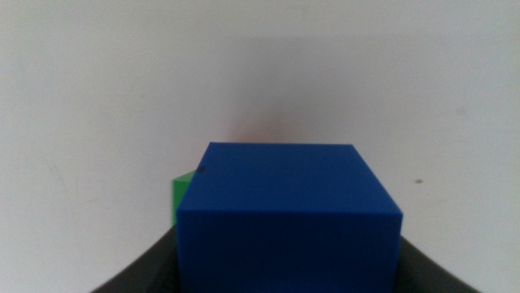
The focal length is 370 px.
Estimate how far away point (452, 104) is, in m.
0.264
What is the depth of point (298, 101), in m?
0.278
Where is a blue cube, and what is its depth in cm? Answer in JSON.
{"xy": [289, 216], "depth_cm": 9.2}
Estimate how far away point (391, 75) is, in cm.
26.9
